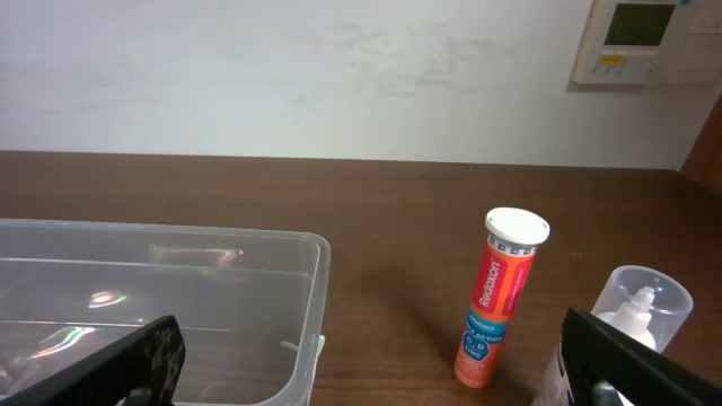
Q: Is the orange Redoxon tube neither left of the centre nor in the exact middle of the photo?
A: yes
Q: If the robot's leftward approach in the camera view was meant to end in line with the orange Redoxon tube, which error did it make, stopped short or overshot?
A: overshot
